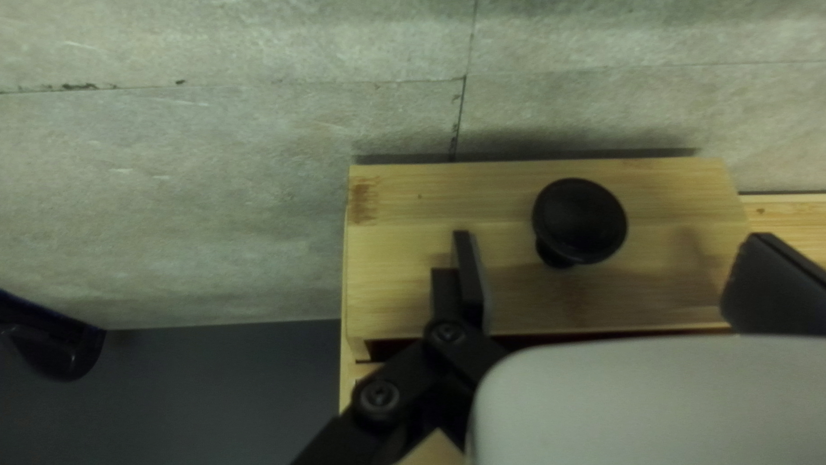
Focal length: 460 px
What's the minimum gripper opening that fits around the round black knob @ (580, 223)? I need it in centimeters. Tell me briefly.
Maybe 3.1 centimeters.
Where along the depth axis is the round black knob @ (580, 223), counting from the camera? I need it in centimeters. Tell me briefly.
15.8 centimeters or so.
